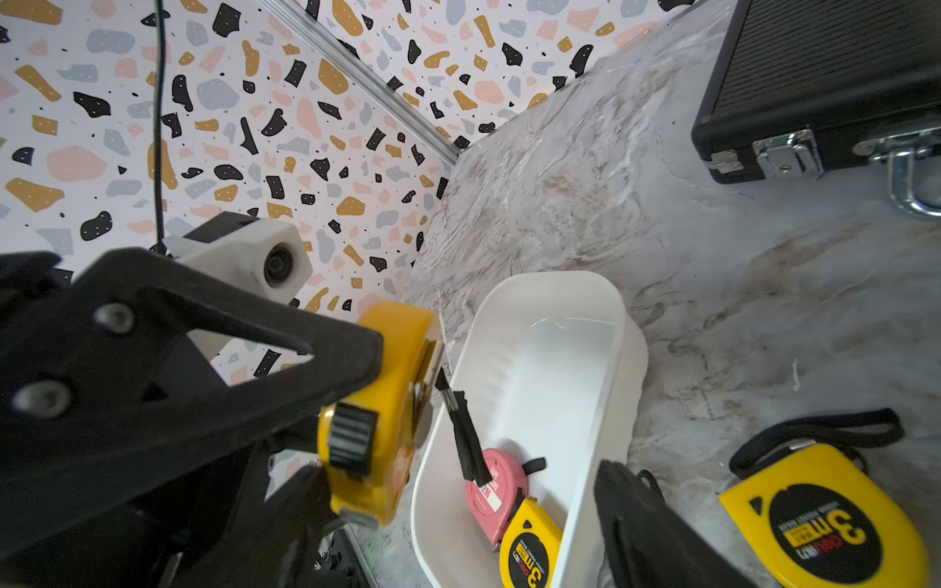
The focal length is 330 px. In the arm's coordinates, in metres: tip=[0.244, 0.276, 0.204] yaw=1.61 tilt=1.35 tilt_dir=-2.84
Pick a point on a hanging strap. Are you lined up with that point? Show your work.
Hanging strap: pixel (465, 443)
Spot straight below the gripper: (722, 557)
Gap right in the image ≈ -0.036 m
Gap up in the image ≈ 0.028 m
Image right, in the arm's axes = (cos(yaw), sin(yaw)) = (cos(1.61), sin(1.61)) = (-0.039, 0.999)
Image up, in the arm's axes = (-sin(yaw), cos(yaw)) = (-0.999, -0.039)
Move = gap right × image right + gap up × image up = -0.036 × (-0.039, 0.999) + 0.028 × (-0.999, -0.039) = (-0.027, -0.037) m
New position = tip + move = (0.244, 0.276) + (-0.027, -0.037) = (0.217, 0.239) m
Distance to move = √((-0.027)² + (-0.037)²) = 0.046 m
Lined up (within 0.02 m)? 0.046 ≥ 0.02, so no
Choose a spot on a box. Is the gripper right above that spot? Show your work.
Box: pixel (634, 356)
Spot straight below the gripper: (722, 557)
Gap right in the image ≈ 0.010 m, after correcting for the viewing angle (in raw pixels, the point is left of the landing spot)
Gap up in the image ≈ 0.100 m
Image right, in the arm's axes = (cos(yaw), sin(yaw)) = (cos(1.61), sin(1.61)) = (-0.039, 0.999)
Image up, in the arm's axes = (-sin(yaw), cos(yaw)) = (-0.999, -0.039)
Move = gap right × image right + gap up × image up = 0.010 × (-0.039, 0.999) + 0.100 × (-0.999, -0.039) = (-0.100, 0.006) m
New position = tip + move = (0.244, 0.276) + (-0.100, 0.006) = (0.144, 0.282) m
Distance to move = √((-0.100)² + 0.006²) = 0.100 m
Lined up (within 0.02 m)? 0.100 ≥ 0.02, so no
